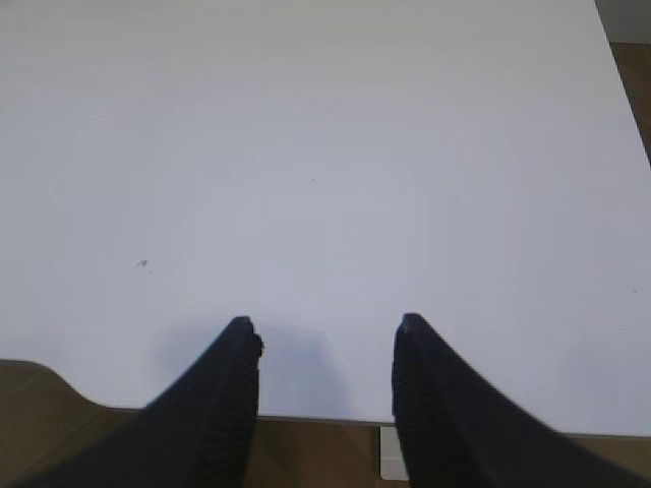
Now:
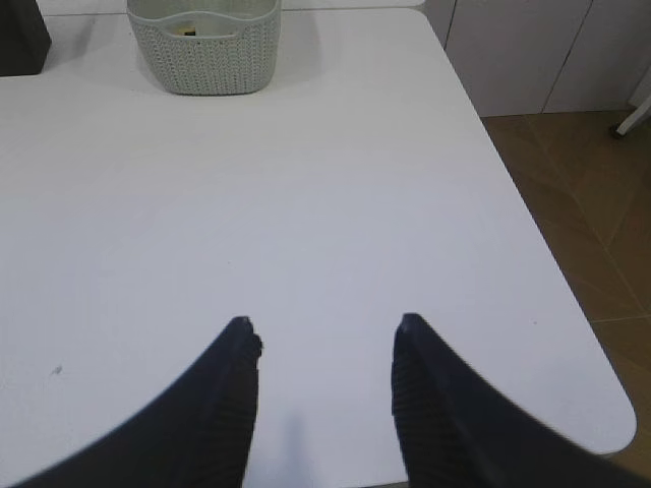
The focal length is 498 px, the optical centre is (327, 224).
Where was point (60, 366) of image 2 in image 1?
[144, 260]
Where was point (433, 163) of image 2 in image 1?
[549, 96]
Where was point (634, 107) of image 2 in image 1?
out of view
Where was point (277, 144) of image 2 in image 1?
[375, 55]
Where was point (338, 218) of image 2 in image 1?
[432, 146]
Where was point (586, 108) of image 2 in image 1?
out of view
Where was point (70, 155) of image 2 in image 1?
[163, 44]
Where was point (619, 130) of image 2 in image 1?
out of view
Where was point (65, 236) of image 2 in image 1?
[155, 130]
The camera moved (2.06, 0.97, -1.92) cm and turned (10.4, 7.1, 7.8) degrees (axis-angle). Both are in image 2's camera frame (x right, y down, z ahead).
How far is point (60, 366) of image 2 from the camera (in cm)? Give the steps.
Match in image 1: (144, 260)
Lens distortion: small
With the camera's turn undone = (144, 260) rotated by (-10.4, -7.1, -7.8) degrees = (76, 389)
Disparity in y = 389 - 366 = 23 px
Pixels from centre = 389 - 224 = 165 px
Depth = (focal length * move down - pixels from centre * move ahead) / disparity = (498 * 0.97 - 165 * (-1.92)) / 23 = (483.06 - (-316.8)) / 23 = 799.86 / 23 = 34.8 cm
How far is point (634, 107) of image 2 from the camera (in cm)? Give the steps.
Match in image 1: out of view, so can't triangulate
Depth: about 181.9 cm
